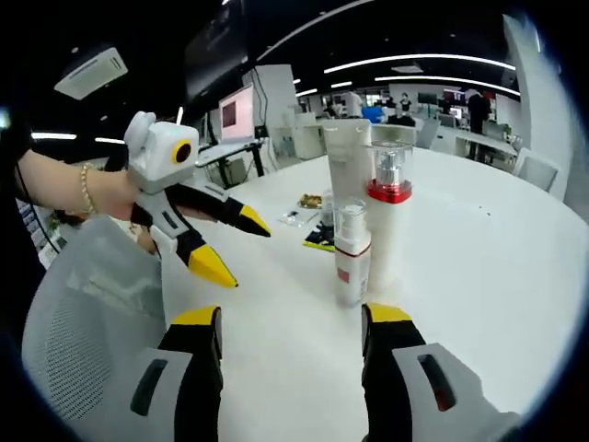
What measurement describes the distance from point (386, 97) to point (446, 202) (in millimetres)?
5614

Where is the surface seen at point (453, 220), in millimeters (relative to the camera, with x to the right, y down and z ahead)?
(320, -3, 287)

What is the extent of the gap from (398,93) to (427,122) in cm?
371.7

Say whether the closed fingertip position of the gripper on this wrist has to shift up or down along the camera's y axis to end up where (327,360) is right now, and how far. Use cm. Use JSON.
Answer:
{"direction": "down", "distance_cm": 7.9}

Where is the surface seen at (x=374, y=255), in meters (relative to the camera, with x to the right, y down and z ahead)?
(0.089, 0.036, 0.194)

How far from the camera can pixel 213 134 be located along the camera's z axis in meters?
1.412

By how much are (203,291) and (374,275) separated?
239mm

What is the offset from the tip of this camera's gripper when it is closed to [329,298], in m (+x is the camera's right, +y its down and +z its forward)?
(0.036, 0.038, 0.093)

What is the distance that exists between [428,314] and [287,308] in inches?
6.68

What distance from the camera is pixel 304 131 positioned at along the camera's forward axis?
11.616 ft

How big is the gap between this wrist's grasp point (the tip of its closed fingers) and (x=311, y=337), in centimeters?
8.5

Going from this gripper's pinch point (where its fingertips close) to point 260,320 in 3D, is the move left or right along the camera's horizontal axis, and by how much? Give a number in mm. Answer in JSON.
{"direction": "left", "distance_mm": 47}

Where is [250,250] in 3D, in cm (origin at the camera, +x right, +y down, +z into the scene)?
(-7.1, 5.0, 33.5)

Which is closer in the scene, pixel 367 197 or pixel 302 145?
pixel 367 197

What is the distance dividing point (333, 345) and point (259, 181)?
0.605 meters

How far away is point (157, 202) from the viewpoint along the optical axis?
0.556 ft

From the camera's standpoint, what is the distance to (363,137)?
159 mm

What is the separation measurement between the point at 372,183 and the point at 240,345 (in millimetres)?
218

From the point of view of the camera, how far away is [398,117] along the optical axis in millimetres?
2017

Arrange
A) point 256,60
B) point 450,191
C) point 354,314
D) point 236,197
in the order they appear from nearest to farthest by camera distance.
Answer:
point 354,314
point 450,191
point 236,197
point 256,60

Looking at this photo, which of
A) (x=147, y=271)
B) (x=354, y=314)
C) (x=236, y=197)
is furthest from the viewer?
(x=236, y=197)

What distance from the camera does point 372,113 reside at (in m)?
2.267

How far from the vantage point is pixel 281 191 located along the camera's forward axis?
560 millimetres

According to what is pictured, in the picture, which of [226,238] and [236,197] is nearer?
[226,238]

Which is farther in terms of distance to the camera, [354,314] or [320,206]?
[320,206]

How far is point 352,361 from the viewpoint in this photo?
14.6cm

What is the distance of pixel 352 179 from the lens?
0.612ft
